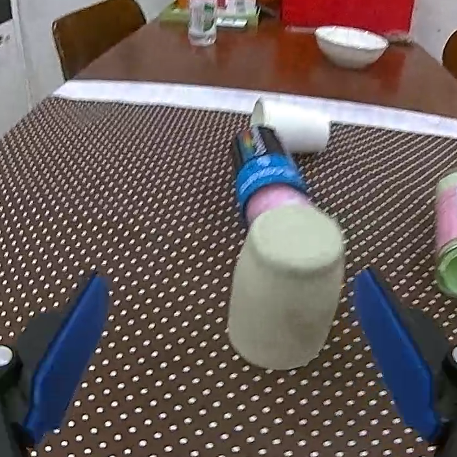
Teleop here, how wide is the beige cup at (x=289, y=276) so I can set the jaws?
A: 0.071 meters
B: 0.046 meters
C: 0.029 meters
D: 0.019 meters
Answer: A
what depth is the white bowl at (x=350, y=48) at
A: 3.410 meters
B: 2.103 meters
C: 1.297 meters
D: 0.800 meters
Answer: D
Need the closer of the beige cup at (x=289, y=276) and the white cup at (x=303, y=130) to the camera.
A: the beige cup
B: the white cup
Answer: A
